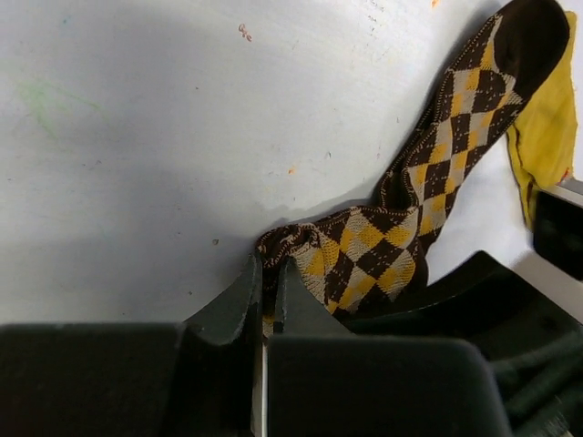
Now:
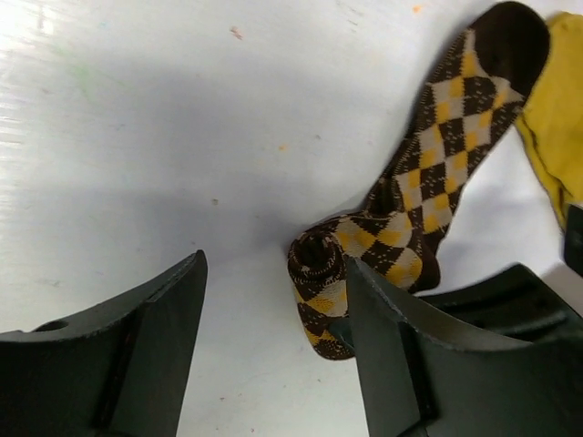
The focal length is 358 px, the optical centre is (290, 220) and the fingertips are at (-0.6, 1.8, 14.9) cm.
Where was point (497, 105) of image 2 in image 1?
[500, 105]
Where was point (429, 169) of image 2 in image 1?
[436, 166]
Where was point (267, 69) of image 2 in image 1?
[279, 78]
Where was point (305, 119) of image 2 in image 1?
[317, 135]
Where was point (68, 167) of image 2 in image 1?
[22, 226]
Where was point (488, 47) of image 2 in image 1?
[504, 41]
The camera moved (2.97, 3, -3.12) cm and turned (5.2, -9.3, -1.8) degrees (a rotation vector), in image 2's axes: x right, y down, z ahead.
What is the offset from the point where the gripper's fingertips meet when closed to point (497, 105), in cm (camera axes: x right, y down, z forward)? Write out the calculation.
Same point in image 1: (500, 105)
Lens distortion: small
Without the rotation = (500, 105) rotated by (-5.2, 9.3, 1.8) degrees = (584, 137)
Parallax in x = 584 − 497 = 87 px
Pixels from centre = 584 − 290 = 294 px
Depth = (focal length × move right − pixels from centre × move ahead) ÷ parallax = (358 × 2.97 − 294 × (-3.12)) ÷ 87 = (1063.26 − (-917.28)) ÷ 87 = 1980.54 ÷ 87 = 22.8 cm
Right of the camera ≈ 13.4 cm
Down from the camera ≈ -7.5 cm
Offset = (right, down, depth) − fingertips = (13.4, -7.5, 22.8) − (-0.6, 1.8, 14.9) = (14.0, -9.3, 7.9) cm
If I closed now, would that point be between the fingertips? no
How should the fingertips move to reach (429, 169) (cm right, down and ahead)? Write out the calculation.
Same point in image 1: (436, 166)
Lens distortion: small
Without the rotation = (436, 166) rotated by (-5.2, 9.3, 1.8) degrees = (509, 202)
Parallax in x = 509 − 429 = 80 px
Pixels from centre = 509 − 290 = 219 px
Depth = (focal length × move right − pixels from centre × move ahead) ÷ parallax = (358 × 2.97 − 219 × (-3.12)) ÷ 80 = (1063.26 − (-683.28)) ÷ 80 = 1746.54 ÷ 80 = 21.8 cm
Right of the camera = (x − centre x) × depth ÷ focal length = (429 − 290) × 21.8 ÷ 358 = 8.5 cm
Down from the camera = (y − centre y) × depth ÷ focal length = (169 − 220) × 21.8 ÷ 358 = -3.1 cm
Offset = (right, down, depth) − fingertips = (8.5, -3.1, 21.8) − (-0.6, 1.8, 14.9) = (9.1, -4.9, 6.9) cm
If I closed now, would that point be between the fingertips? no
